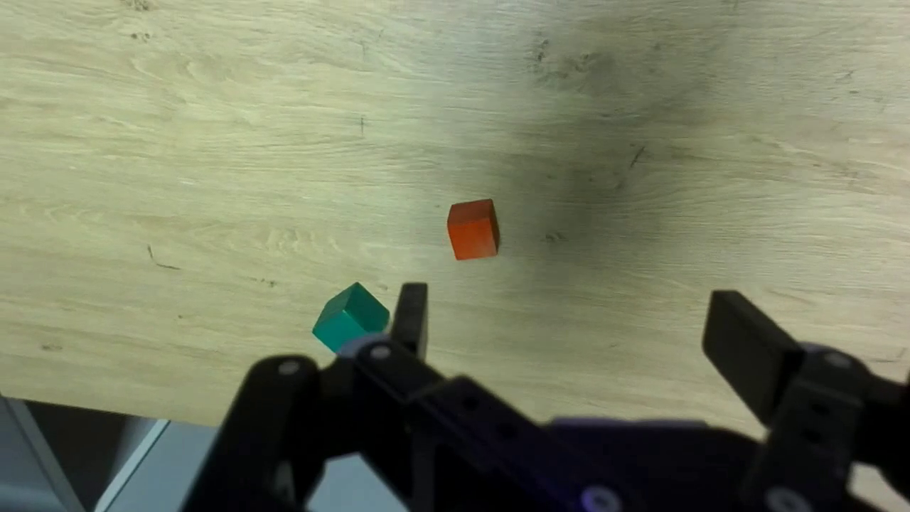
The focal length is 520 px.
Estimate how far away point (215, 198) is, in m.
0.518
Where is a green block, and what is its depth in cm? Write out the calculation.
Position in the image: (350, 315)
Endpoints: (326, 346), (375, 297)
Size in the image = √((375 − 326)² + (346 − 297)²) = 69 px
Real size ≈ 7.1 cm
Distance from the camera = focal length × real size / size in the image = 520 × 7.1 / 69 = 53.5 cm
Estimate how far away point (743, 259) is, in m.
0.494
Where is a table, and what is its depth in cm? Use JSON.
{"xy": [249, 142], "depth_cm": 48.2}
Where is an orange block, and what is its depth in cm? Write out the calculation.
Position in the image: (473, 232)
Endpoints: (469, 202), (477, 258)
Size in the image = √((477 − 469)² + (258 − 202)²) = 57 px
Real size ≈ 5.3 cm
Distance from the camera = focal length × real size / size in the image = 520 × 5.3 / 57 = 48.4 cm
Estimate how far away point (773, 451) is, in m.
0.080
